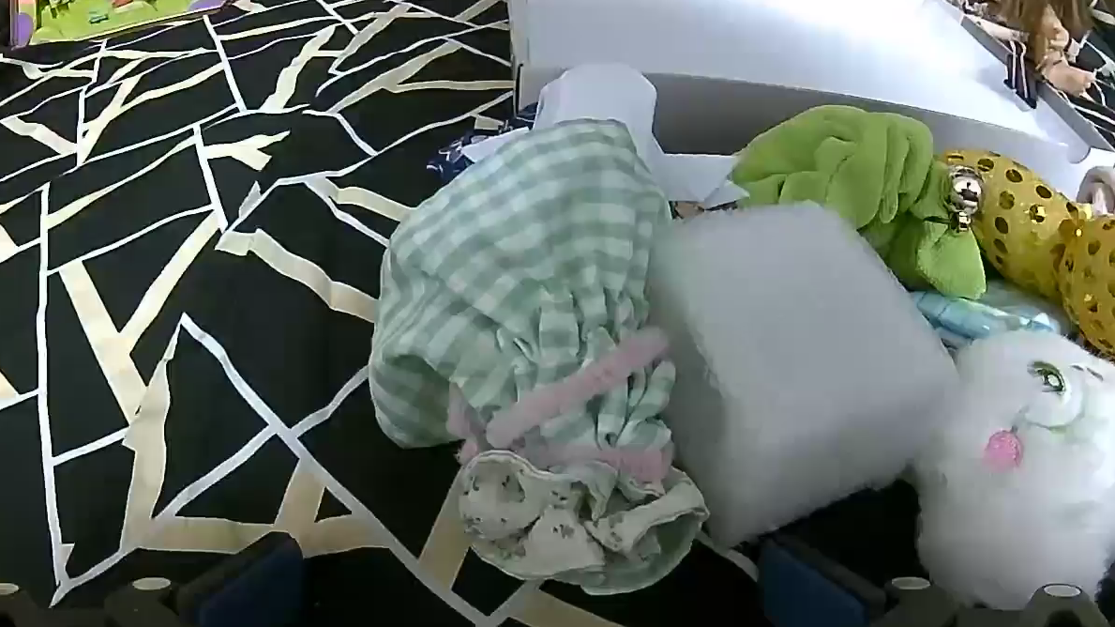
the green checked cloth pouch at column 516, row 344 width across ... 0.063 m
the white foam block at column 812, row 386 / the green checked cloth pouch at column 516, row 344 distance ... 0.058 m
